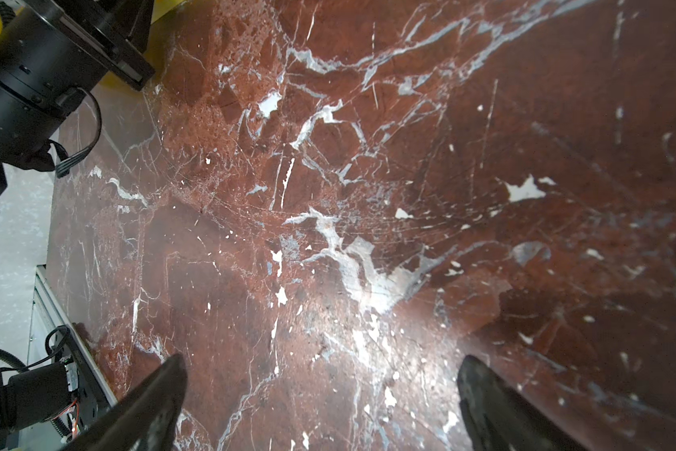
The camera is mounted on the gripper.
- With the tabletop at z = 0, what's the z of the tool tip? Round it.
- The tips are 0.06 metres up.
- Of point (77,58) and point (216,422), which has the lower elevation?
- It's point (216,422).
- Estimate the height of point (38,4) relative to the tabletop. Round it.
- It's 0.10 metres up.
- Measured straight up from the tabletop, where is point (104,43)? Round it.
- It's 0.06 metres up.
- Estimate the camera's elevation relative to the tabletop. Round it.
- The camera is at 0.14 metres.
